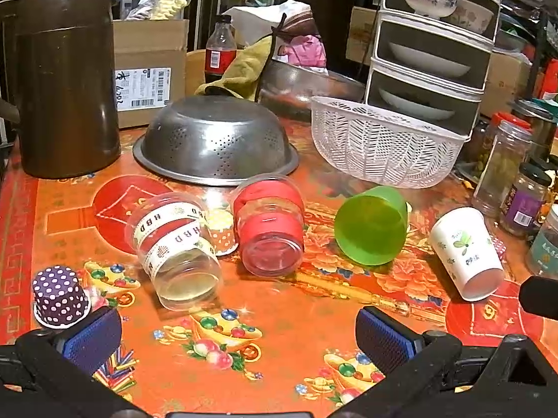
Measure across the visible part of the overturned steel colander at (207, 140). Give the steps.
True size ≈ 22.2 cm
Edge pixels: (139, 138), (290, 143)
Apparent size = √((290 − 139)² + (143 − 138)²) = 151 px
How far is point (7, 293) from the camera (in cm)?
27.6
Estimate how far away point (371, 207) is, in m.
0.329
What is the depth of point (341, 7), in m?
1.188
